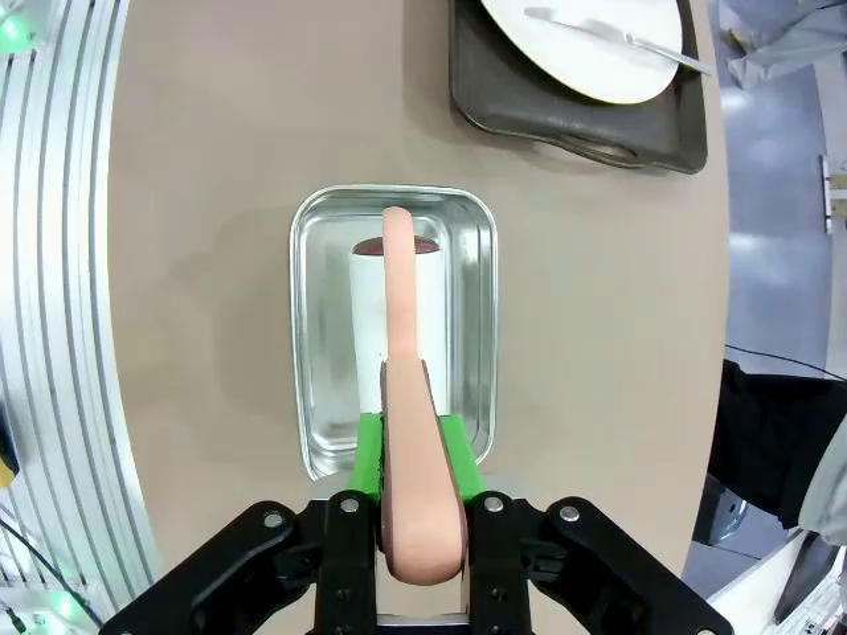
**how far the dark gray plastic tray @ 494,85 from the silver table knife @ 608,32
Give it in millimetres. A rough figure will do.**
139

